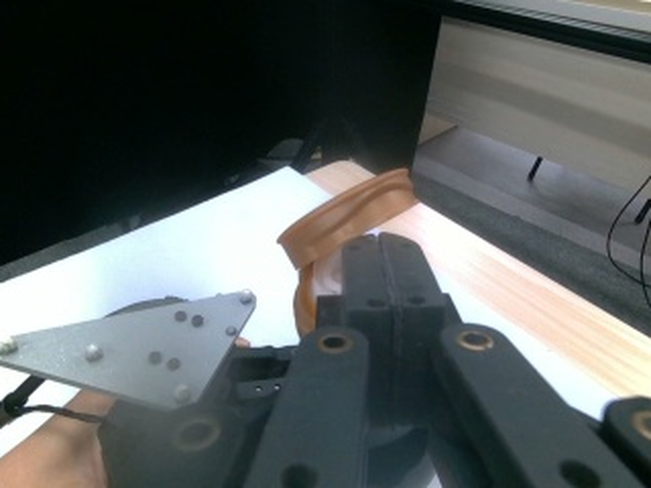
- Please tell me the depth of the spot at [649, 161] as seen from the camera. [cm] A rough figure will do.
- 120 centimeters
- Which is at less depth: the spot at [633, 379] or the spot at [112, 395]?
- The spot at [112, 395]
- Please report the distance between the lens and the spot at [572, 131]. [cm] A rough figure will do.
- 131 centimeters
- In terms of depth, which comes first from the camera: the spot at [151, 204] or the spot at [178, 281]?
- The spot at [178, 281]
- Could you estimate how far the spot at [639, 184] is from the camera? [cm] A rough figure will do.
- 124 centimeters
